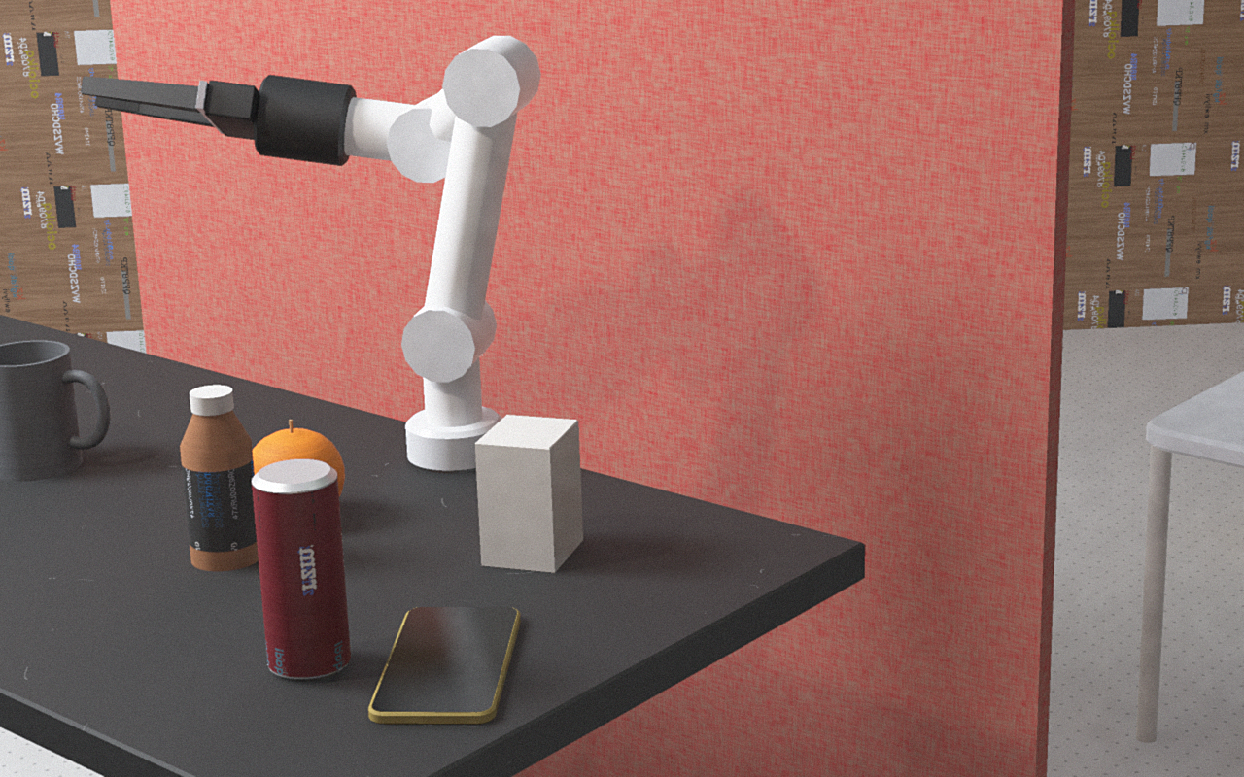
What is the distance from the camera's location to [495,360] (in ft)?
6.86

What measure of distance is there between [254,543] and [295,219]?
78.2cm

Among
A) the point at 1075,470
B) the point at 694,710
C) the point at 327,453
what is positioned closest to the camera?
the point at 327,453

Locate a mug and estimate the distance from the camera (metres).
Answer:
[43,411], 1.689 metres

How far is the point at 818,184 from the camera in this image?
1.78m

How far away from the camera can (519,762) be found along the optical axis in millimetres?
1262

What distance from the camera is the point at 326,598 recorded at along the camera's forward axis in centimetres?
131.2

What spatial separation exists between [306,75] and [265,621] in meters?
0.97

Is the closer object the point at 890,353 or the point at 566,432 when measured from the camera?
the point at 566,432

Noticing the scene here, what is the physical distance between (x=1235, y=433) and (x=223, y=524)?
164.0 cm

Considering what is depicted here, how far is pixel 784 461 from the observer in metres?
1.88

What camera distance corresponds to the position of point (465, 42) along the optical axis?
2.01m

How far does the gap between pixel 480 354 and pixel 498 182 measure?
0.471ft

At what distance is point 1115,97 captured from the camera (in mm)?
4664

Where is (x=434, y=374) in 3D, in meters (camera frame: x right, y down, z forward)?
(-0.149, -0.011, 1.669)

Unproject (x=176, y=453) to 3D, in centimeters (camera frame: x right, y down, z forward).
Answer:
(-37.4, 5.4, 175.7)

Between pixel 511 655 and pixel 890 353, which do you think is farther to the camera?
pixel 890 353

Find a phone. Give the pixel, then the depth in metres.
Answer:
(446, 666), 1.323 metres

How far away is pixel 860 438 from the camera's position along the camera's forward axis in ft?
5.96
